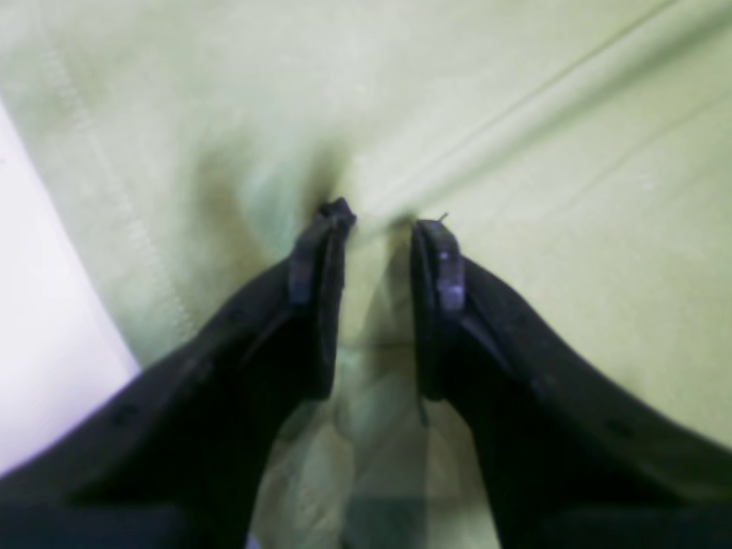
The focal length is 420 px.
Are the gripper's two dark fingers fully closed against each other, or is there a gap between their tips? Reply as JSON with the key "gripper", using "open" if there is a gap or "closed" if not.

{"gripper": "open"}

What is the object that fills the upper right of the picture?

It is a pale green piece of cloth with creases in it.

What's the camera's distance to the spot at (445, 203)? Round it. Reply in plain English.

Its depth is about 4 inches.

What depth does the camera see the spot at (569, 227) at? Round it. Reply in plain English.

The spot at (569, 227) sits about 4 inches away.

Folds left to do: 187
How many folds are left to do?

187 folds

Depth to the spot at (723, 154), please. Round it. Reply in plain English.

4 inches or so.

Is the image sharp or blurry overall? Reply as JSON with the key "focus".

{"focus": "blurry"}

